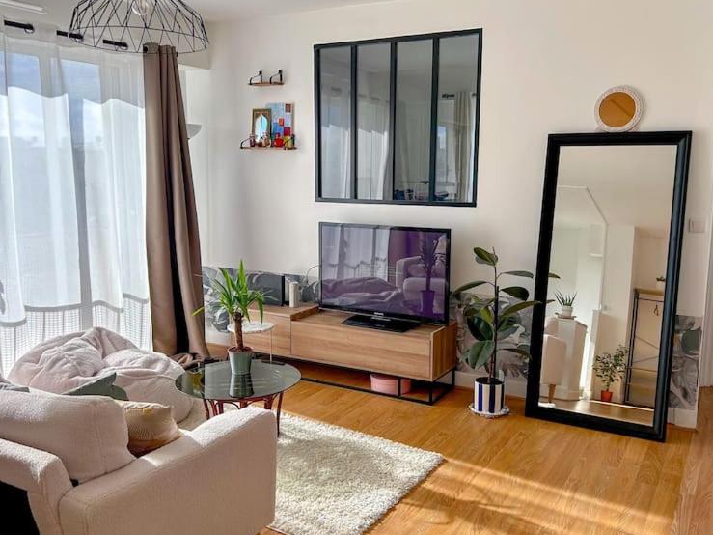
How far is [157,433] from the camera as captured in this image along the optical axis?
6.97ft

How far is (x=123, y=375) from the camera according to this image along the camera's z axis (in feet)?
12.2

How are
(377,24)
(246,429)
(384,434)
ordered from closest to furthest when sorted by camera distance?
1. (246,429)
2. (384,434)
3. (377,24)

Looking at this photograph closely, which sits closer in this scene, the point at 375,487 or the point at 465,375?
the point at 375,487

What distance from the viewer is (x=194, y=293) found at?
16.5ft

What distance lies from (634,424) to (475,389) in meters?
0.92

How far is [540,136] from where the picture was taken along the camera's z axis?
159 inches

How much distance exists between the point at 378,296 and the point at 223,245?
1.61 m

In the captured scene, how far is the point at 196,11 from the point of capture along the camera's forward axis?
4.81m

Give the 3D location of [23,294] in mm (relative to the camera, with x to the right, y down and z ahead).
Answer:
(-2019, 162, 4072)

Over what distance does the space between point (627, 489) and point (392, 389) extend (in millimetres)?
1655

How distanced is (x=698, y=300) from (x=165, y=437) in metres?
3.03

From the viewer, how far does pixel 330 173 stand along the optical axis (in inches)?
190

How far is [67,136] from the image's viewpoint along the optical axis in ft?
14.0

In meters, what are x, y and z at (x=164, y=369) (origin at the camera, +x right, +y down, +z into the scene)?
(-1.15, 0.61, 3.99)

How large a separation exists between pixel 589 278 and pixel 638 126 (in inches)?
35.5

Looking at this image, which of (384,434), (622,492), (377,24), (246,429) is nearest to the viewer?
(246,429)

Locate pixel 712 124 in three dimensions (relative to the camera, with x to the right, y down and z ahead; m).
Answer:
(1.93, -0.77, 3.56)

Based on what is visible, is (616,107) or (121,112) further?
(121,112)

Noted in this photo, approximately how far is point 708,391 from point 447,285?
2.00 m

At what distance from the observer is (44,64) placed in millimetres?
4089

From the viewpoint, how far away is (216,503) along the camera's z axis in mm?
2166

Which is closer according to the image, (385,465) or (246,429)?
(246,429)
